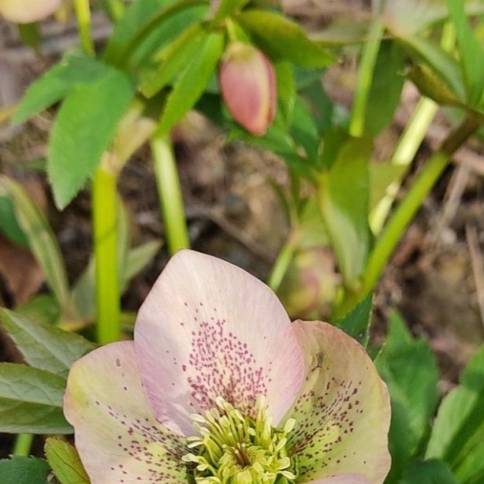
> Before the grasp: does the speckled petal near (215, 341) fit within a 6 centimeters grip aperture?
Yes
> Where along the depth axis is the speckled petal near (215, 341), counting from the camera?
18.5 centimeters
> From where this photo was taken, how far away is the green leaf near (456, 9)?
24.9 centimeters
